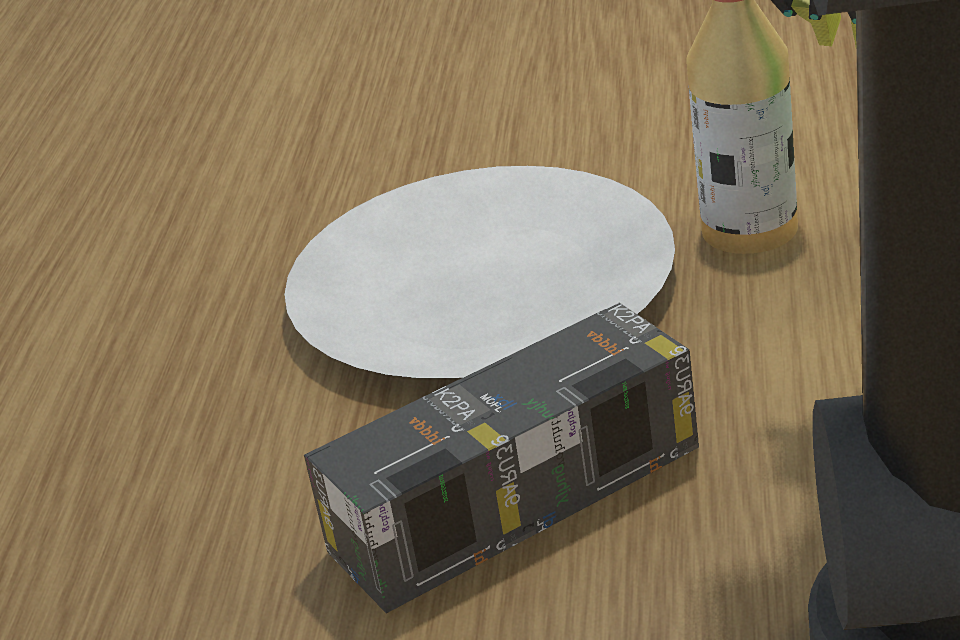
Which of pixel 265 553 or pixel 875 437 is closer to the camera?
pixel 875 437

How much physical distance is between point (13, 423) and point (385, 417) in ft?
0.990

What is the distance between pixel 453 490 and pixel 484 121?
52.9 centimetres

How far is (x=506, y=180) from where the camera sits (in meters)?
1.351

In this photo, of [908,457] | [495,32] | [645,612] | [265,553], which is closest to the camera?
[908,457]

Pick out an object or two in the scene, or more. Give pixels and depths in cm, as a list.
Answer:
- box [503,454]: 100.9 cm

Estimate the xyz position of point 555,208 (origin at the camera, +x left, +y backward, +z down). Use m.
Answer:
(-0.053, -1.323, -0.078)

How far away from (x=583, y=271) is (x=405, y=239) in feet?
0.452

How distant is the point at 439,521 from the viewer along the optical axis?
1004mm

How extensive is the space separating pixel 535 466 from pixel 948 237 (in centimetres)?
35.0

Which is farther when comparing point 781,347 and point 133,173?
point 133,173

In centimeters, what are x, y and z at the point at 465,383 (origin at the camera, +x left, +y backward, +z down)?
(0.8, -105.5, 3.5)

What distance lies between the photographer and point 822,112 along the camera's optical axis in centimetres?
140.5

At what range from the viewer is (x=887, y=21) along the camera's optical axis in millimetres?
686

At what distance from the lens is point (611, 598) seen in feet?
3.269

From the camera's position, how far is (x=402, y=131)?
1.475m

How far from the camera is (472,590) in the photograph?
101.7 centimetres

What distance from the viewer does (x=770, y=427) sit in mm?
1098
